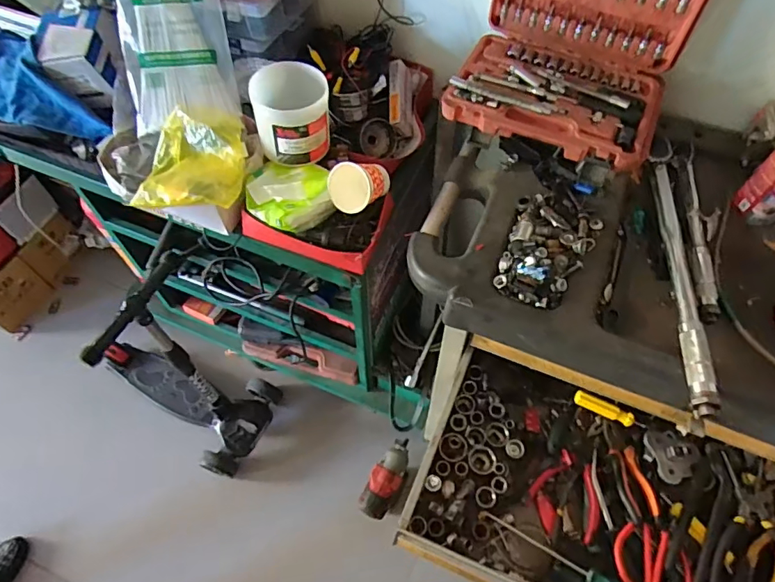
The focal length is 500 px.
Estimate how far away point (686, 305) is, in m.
0.631
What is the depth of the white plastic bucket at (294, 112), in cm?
76.3
